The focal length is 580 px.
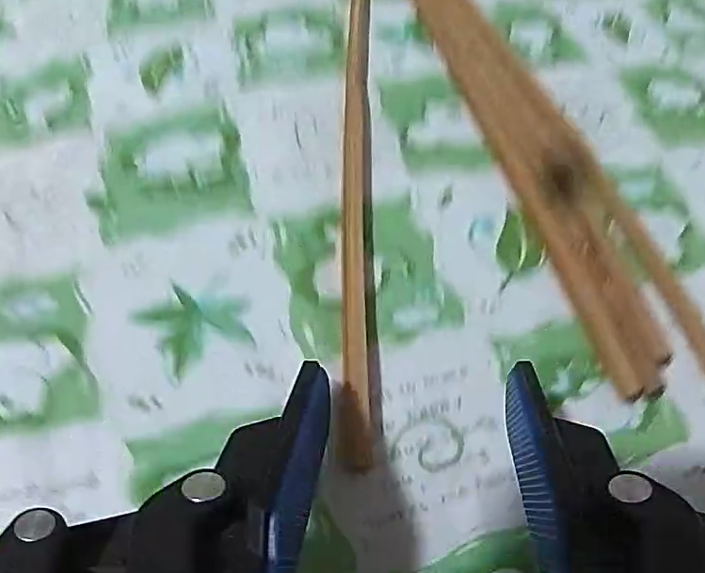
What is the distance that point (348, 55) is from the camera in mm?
194

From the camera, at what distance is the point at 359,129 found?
17.7cm

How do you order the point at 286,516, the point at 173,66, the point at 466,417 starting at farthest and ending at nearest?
the point at 173,66
the point at 466,417
the point at 286,516

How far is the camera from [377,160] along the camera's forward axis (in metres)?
0.173

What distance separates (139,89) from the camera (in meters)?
0.181

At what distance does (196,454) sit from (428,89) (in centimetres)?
13.8

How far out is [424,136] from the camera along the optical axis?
179 millimetres

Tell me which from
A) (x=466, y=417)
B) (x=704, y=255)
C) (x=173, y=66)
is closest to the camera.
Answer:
(x=466, y=417)

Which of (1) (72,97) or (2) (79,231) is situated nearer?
(2) (79,231)

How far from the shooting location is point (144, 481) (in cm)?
12.3

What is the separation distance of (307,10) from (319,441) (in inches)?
6.68

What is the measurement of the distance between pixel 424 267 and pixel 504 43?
105 millimetres

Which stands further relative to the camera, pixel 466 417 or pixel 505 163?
pixel 505 163

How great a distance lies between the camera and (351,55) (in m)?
0.193

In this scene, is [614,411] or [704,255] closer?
[614,411]

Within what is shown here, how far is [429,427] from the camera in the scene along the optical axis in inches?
5.30

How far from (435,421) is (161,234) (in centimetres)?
8.8

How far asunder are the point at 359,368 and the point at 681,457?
8.9 centimetres

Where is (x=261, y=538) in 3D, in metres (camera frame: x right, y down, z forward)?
(-0.013, 0.035, 0.075)

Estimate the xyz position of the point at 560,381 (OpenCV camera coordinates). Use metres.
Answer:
(0.053, 0.025, 0.141)

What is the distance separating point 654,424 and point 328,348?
88mm

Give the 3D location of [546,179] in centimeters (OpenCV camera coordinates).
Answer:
(5.9, -3.3, 16.9)

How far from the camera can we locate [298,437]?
0.312 ft
